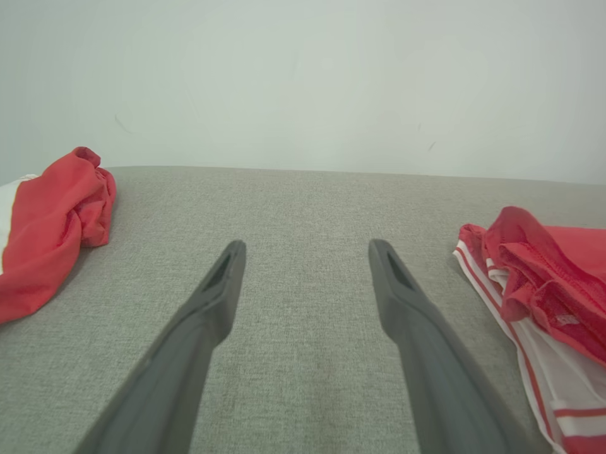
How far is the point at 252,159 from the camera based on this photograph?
597 mm

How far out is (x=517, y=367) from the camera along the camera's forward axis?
0.595 feet

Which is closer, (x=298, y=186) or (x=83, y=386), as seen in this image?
(x=83, y=386)

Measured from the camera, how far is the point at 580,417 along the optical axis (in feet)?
0.486

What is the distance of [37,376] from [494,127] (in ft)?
2.335

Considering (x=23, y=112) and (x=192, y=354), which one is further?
(x=23, y=112)

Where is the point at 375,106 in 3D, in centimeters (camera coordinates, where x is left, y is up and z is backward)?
(-13.0, 21.6, -55.5)

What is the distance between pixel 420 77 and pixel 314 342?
51.4 centimetres

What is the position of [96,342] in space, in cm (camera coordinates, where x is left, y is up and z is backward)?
(13.4, -7.5, -19.0)

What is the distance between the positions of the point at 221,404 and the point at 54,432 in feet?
0.289

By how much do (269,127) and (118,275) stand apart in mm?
408

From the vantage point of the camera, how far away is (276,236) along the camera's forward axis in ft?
0.922

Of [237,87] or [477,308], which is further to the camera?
[237,87]

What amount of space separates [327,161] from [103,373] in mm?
506

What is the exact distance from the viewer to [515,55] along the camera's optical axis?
1.685 feet

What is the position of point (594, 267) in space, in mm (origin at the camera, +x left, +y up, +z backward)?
(-191, -26, -190)

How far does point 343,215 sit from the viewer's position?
315 mm

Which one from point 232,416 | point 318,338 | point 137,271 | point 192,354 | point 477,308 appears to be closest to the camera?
point 192,354

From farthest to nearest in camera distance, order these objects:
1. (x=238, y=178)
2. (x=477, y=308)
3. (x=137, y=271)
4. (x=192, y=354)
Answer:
(x=238, y=178)
(x=137, y=271)
(x=477, y=308)
(x=192, y=354)

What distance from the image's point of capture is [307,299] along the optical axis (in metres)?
0.220

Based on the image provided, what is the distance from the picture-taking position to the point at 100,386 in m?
0.168

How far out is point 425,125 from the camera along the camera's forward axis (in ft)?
1.871

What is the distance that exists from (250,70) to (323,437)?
54.0cm
